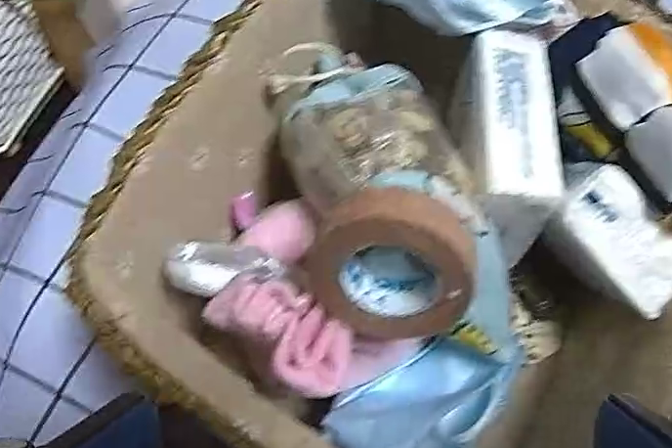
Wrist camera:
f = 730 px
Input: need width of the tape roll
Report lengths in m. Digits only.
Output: 0.04
